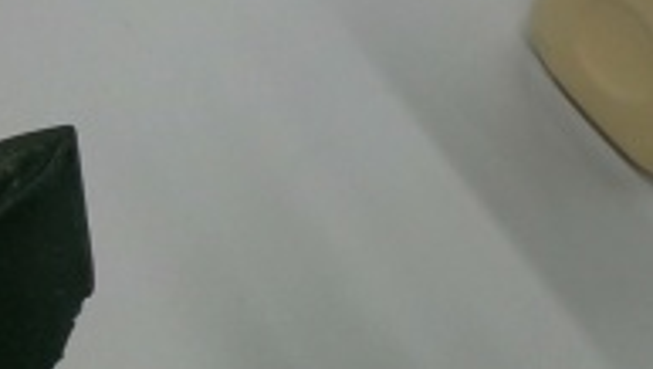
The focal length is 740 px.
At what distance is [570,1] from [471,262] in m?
0.082

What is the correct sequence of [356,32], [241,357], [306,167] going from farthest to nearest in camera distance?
1. [356,32]
2. [306,167]
3. [241,357]

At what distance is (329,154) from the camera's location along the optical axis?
0.759ft

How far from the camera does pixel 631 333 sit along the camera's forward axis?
208mm

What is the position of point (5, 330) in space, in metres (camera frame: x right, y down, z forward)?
(-0.030, 0.014, 0.074)

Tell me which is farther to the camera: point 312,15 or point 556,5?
point 312,15

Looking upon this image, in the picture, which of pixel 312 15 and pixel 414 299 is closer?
pixel 414 299

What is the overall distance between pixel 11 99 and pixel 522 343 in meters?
0.173

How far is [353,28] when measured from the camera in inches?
9.92

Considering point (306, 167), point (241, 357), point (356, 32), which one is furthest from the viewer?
point (356, 32)

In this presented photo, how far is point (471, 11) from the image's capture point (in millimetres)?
256

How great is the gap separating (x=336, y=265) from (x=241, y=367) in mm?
38

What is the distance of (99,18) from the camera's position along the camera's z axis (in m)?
0.253

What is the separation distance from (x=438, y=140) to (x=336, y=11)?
0.060 meters

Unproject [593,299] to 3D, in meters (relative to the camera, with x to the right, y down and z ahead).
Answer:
(0.078, 0.033, 0.212)

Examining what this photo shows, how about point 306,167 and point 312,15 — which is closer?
point 306,167

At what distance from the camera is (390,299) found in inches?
8.35

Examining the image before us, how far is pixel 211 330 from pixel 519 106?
0.119 meters

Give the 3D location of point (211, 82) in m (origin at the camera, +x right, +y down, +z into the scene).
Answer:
(-0.037, -0.034, 0.242)

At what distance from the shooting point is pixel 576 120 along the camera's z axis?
0.237m

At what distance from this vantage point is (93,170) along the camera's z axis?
22.9 centimetres

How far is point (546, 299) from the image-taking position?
21.2 centimetres

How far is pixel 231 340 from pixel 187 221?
0.038m
